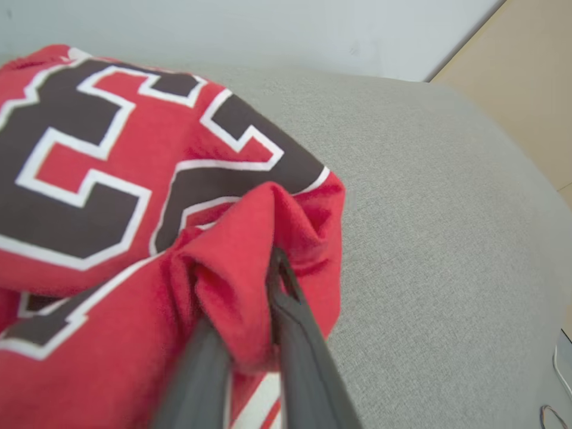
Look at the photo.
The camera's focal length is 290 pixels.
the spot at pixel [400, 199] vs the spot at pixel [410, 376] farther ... the spot at pixel [400, 199]
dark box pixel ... not in frame
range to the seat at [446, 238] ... 26.8 cm
